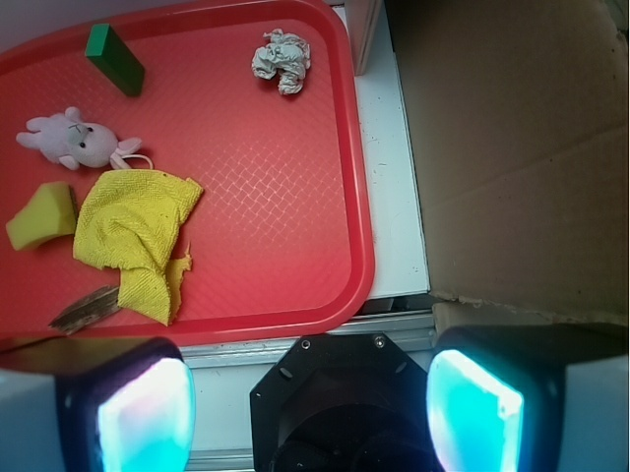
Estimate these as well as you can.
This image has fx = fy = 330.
Measured from the camera, pixel 340,80 is 0.295 metres away.
The actual distance between pixel 55,71 and the white paper located at 281,62 is close to 0.245 metres.
The camera sees the white paper located at 281,62 at a depth of 0.289 metres.
When pixel 455,241 and pixel 384,301 are compared by distance to the camera, the closer is pixel 455,241.
Pixel 300,17 is at a depth of 0.308 metres.
Looking through the camera, pixel 477,40 is about 0.173 metres away.
By my estimate, pixel 55,71 is 0.318 metres from the camera.
The real-world distance between pixel 455,241 and pixel 340,80 is approximately 0.178 metres.
